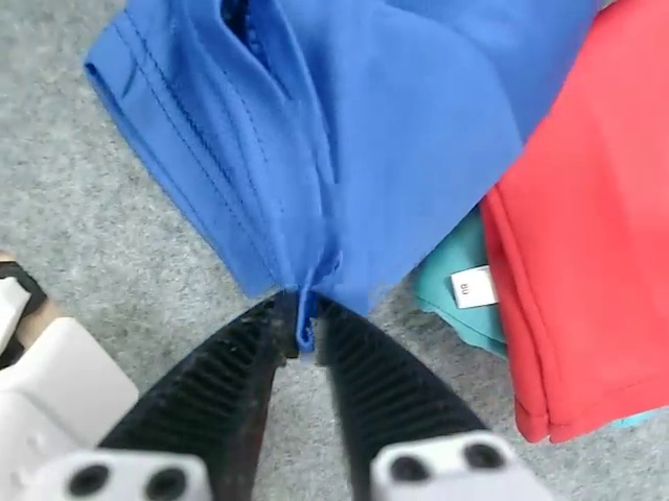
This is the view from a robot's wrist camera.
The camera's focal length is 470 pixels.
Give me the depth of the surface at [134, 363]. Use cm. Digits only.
19.3
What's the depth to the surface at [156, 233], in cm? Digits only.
17.9
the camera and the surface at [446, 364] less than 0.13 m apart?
No
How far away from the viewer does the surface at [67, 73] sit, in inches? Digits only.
6.1
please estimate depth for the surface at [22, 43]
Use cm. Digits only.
15.0
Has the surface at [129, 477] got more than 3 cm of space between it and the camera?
Yes
